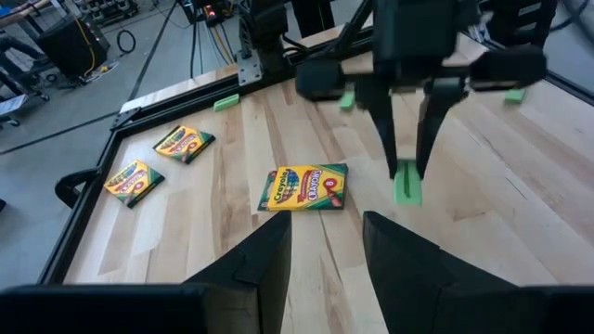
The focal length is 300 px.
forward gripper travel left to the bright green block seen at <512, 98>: 318 millimeters
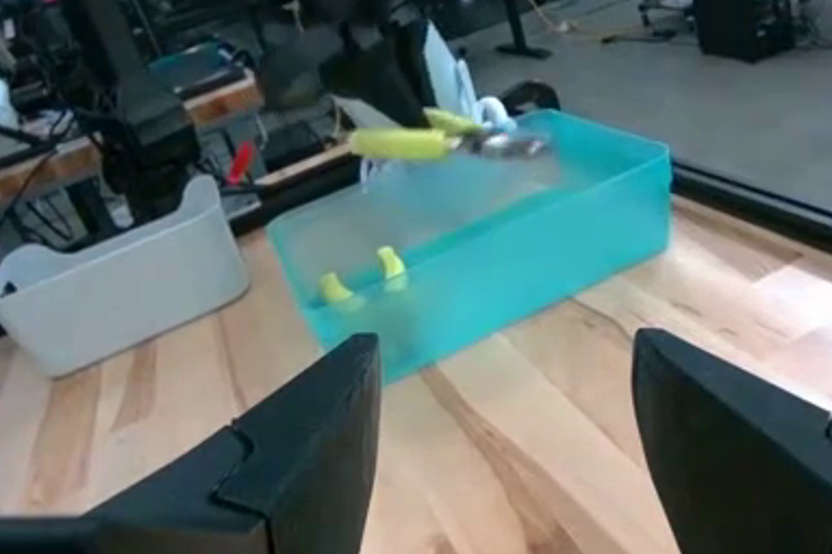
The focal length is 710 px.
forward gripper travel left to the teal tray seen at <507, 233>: 297 millimeters
